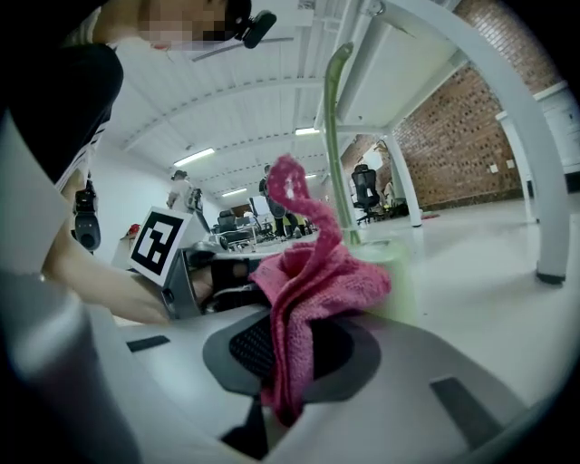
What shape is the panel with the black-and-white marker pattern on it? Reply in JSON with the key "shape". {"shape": "square"}
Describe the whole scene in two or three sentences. A gripper holds a crumpled pink cloth close to the camera, with a pale green container and a long green handle-like piece just behind it. A person leans in from the left, next to a black-and-white square marker. Behind them is a bright room with white table legs, office chairs, other people and a brick wall.
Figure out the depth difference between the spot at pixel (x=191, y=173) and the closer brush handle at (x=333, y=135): 3.74 m
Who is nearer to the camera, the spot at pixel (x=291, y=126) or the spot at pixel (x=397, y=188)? the spot at pixel (x=397, y=188)
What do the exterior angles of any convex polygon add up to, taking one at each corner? They always add up to 360 degrees.
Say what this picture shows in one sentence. A wide-angle close-up shows a pink cloth held in a gripper inside a bright workspace, with a person leaning over at the left.
